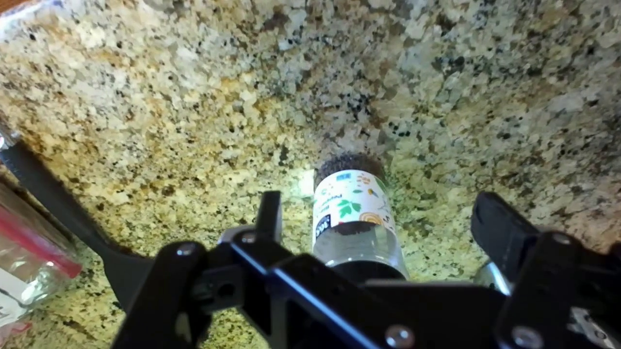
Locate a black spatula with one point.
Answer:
[58,199]

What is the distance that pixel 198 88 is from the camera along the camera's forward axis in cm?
29.8

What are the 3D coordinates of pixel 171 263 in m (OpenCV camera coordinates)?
(-0.040, 0.025, 0.100)

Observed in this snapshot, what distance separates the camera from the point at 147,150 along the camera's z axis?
33.2 centimetres

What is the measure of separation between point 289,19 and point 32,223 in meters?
0.328

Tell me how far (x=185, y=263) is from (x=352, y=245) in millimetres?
152

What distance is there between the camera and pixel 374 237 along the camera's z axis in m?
0.244

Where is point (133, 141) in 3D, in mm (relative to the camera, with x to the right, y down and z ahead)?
(-165, -31, 327)

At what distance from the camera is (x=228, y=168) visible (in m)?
0.342

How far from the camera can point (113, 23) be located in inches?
10.64

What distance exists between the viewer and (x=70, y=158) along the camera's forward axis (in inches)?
13.36

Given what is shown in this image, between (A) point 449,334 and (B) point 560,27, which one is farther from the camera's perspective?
(B) point 560,27

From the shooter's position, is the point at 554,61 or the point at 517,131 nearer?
the point at 554,61

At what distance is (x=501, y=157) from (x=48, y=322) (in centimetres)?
60.0

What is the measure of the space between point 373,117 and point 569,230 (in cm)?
25.5

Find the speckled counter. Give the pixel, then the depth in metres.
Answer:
(193, 121), 0.314 metres

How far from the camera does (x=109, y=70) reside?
29.1 centimetres

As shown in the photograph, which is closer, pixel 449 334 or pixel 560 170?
pixel 449 334

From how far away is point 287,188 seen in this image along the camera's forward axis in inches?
13.96
